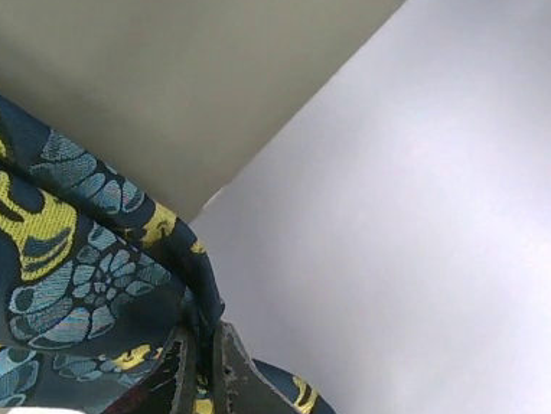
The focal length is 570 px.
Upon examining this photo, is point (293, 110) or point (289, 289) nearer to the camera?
point (293, 110)

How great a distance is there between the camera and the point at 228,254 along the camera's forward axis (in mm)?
165

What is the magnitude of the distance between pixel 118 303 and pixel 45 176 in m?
0.039

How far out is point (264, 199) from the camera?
16.0 cm

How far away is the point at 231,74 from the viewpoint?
121 mm

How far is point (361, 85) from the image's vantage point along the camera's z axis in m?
0.153

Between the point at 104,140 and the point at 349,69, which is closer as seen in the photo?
the point at 104,140

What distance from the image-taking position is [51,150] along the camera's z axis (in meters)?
0.101

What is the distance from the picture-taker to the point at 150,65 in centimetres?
10.6

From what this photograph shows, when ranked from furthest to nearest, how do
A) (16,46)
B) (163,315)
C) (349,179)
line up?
(349,179)
(163,315)
(16,46)

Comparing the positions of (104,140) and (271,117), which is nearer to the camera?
(104,140)

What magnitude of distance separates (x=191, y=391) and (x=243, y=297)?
0.229 feet

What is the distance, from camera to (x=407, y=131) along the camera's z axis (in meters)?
0.161

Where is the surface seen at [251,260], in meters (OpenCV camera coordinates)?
(-0.007, 0.016, 0.167)

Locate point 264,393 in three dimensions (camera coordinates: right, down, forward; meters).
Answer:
(-0.002, 0.033, 0.098)

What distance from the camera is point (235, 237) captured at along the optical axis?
16.3 centimetres

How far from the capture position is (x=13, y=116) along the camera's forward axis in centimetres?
9.2

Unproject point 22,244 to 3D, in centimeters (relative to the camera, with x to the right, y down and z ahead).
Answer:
(-4.8, 0.7, 10.3)

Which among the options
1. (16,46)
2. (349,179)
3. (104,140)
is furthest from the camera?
(349,179)

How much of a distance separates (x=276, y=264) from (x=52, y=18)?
0.321ft

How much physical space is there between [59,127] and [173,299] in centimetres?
5.5
